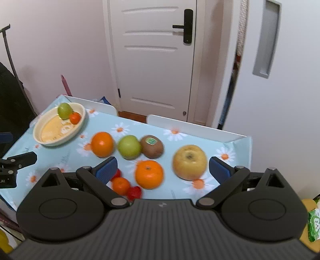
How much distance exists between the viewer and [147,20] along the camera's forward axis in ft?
3.312

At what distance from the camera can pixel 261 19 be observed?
0.214 meters

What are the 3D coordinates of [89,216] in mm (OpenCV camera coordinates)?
(-28, 36, 44)

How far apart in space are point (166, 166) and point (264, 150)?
362 mm

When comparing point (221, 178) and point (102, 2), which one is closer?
point (221, 178)

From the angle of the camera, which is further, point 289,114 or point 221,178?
point 289,114

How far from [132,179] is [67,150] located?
0.689 ft

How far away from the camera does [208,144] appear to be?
1.216 feet

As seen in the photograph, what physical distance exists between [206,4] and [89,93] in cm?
124.1

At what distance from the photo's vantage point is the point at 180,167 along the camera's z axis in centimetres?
27.6

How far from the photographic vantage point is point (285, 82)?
0.905ft

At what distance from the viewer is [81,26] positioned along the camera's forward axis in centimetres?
88.3

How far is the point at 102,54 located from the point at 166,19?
68.5 centimetres

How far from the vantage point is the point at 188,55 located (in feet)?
3.581

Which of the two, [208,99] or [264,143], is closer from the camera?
[264,143]

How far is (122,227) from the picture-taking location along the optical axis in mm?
41

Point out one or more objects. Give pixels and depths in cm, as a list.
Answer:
- table (230,138): 35.5 cm
- brown kiwi (152,146): 32.6 cm
- large yellow apple (189,162): 27.1 cm
- small tangerine (120,186): 25.6 cm

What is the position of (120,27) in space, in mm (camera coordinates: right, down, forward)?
(-371, -858, 1107)
